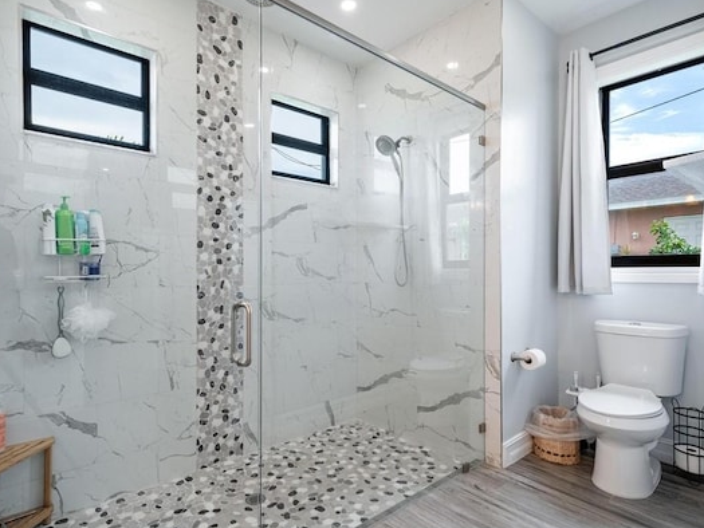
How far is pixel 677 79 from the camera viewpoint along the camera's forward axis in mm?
2516

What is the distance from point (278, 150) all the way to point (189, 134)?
1.55ft

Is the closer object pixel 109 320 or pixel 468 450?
pixel 109 320

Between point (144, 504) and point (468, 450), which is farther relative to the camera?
point (468, 450)

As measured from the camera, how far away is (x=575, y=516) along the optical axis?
1.86 m

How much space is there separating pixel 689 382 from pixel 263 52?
291 centimetres

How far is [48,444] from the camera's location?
5.36 feet

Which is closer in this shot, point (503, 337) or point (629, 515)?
point (629, 515)

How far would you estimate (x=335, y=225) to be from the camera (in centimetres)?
238

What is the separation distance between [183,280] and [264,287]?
17.0 inches

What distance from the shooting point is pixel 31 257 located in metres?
1.63

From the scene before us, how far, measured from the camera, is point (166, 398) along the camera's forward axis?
205 centimetres

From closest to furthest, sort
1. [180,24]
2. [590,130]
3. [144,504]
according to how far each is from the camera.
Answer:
[144,504] < [180,24] < [590,130]

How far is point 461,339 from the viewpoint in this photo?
94.6 inches

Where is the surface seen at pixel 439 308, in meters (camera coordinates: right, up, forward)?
(0.49, -0.26, 2.37)

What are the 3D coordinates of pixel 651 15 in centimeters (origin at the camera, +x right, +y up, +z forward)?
(171, 143, 247)

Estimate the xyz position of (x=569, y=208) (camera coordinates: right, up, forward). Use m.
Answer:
(1.36, 0.35, 2.65)

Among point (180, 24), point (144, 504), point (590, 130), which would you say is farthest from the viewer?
point (590, 130)

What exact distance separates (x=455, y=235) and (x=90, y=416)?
208 cm

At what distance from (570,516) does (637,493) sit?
0.42m

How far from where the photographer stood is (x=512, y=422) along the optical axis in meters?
2.42

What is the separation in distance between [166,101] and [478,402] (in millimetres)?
2387

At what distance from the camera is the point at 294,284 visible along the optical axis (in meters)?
2.27
